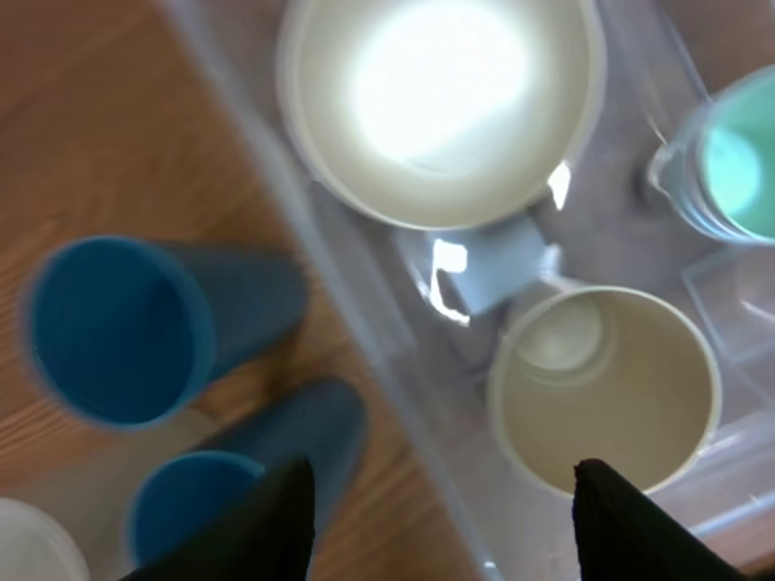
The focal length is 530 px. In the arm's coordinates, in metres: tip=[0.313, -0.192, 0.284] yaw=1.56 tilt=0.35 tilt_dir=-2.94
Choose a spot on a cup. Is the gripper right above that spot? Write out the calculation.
Cup: pixel (770, 170)
Going straight down, the gripper lands at: (477, 294)
Gap right in the image: about 0.167 m
Gap up in the image: about 0.082 m
Image right, in the arm's axes = (cos(yaw), sin(yaw)) = (cos(1.56), sin(1.56)) = (0.011, 1.000)
Image up, in the arm's axes = (-sin(yaw), cos(yaw)) = (-1.000, 0.011)
Move = gap right * image right + gap up * image up = 0.167 * (0.011, 1.000) + 0.082 * (-1.000, 0.011) = (-0.080, 0.168) m
Goal = tip + move = (0.313, -0.192) + (-0.080, 0.168) = (0.233, -0.024) m
Length of the move = sqrt((-0.080)^2 + 0.168^2) = 0.186 m
Lined up (within 0.02 m)? 0.186 >= 0.02, so no
